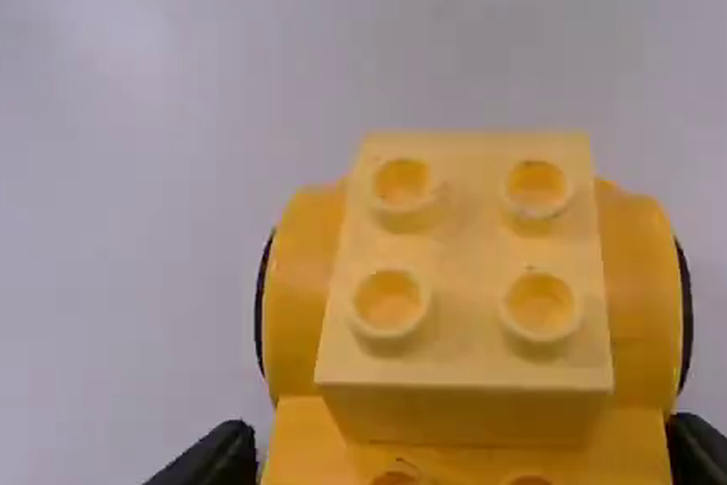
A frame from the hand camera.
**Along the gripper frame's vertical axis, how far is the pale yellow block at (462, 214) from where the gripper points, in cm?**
up 3.6 cm

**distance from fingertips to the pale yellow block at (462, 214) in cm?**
3.6 cm

